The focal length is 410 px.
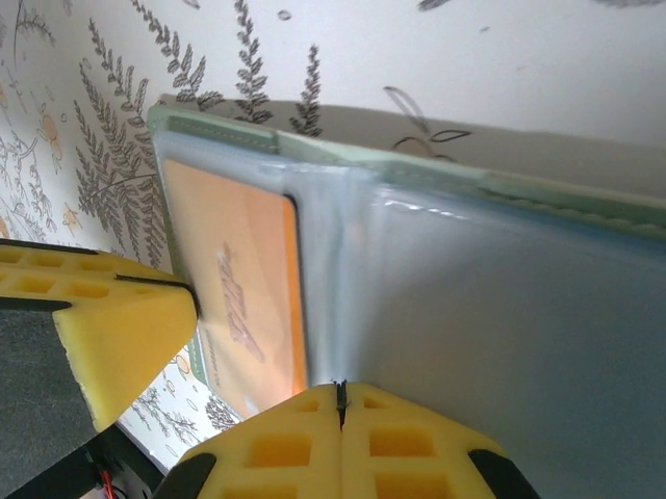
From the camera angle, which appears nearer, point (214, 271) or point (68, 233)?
point (214, 271)

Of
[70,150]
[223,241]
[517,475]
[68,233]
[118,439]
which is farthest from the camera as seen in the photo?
[118,439]

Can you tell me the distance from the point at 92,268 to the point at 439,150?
113 mm

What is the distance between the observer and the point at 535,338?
2.55 inches

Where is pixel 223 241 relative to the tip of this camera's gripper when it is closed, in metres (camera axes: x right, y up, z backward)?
(-0.030, 0.038, -0.012)

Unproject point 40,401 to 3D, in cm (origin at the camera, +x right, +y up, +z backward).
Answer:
(-7.1, -3.7, -9.6)

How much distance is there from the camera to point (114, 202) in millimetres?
164

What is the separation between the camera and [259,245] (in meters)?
0.096

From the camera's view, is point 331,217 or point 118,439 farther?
point 118,439

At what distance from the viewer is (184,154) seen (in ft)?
0.345

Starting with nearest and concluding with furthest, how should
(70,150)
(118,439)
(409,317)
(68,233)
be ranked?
(409,317)
(70,150)
(68,233)
(118,439)

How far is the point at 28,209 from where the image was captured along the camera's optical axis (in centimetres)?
24.3

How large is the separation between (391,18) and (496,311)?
0.176 feet

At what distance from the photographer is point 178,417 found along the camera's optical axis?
20.0 cm

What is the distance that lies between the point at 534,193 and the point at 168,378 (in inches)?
7.27

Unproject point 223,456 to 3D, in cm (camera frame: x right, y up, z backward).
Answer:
(-1.7, -3.2, -6.2)

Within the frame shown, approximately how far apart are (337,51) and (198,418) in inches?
6.69

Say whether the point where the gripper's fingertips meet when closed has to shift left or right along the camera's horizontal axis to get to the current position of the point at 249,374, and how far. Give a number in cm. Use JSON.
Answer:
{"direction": "left", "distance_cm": 2.7}

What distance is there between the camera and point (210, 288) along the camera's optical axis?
120 mm

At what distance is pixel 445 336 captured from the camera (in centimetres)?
7.5

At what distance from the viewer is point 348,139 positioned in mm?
85

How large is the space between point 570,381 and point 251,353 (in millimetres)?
81

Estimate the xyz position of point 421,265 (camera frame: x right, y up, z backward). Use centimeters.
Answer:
(1.5, -0.3, -7.3)

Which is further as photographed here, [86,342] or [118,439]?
[118,439]

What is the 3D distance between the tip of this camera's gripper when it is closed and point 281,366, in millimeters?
22

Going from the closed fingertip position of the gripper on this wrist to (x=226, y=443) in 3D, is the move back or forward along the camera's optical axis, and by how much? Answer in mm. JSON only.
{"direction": "back", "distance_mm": 28}
